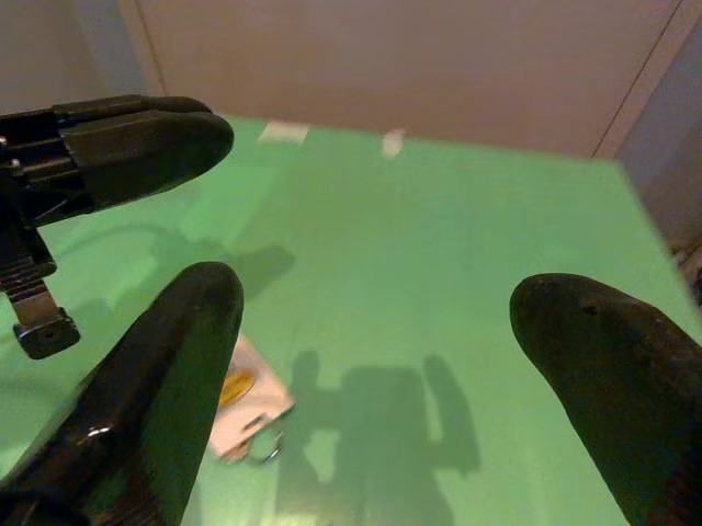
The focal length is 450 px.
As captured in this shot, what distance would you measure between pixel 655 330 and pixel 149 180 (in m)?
0.138

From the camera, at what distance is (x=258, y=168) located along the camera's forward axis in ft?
1.354

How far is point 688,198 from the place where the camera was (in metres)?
0.864

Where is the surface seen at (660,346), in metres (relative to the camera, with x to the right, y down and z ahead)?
(0.047, 0.013, 0.066)

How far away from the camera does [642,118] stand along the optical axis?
2.528 ft

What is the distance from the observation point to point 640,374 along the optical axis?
0.067 m

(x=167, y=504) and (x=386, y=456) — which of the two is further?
(x=386, y=456)

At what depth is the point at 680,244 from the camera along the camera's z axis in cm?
93.7

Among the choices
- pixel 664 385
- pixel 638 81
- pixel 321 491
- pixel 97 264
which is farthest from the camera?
pixel 638 81

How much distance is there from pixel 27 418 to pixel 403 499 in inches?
8.36

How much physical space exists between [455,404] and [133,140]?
211mm

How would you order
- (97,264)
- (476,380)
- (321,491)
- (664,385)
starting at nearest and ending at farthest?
1. (664,385)
2. (321,491)
3. (476,380)
4. (97,264)

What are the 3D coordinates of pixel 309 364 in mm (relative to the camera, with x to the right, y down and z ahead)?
(-24, 63, 274)

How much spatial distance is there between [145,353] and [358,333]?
227mm

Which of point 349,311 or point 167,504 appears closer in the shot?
point 167,504

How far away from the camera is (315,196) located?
0.385 meters

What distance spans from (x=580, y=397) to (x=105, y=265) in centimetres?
33.4

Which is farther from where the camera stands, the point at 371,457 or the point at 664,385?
the point at 371,457

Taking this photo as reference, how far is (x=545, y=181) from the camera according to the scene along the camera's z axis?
39.8 centimetres

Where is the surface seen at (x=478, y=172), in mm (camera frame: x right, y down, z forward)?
(119, -81, 407)

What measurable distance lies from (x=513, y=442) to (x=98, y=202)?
0.227m

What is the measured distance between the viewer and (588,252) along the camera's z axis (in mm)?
339

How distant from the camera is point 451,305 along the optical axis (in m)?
0.304
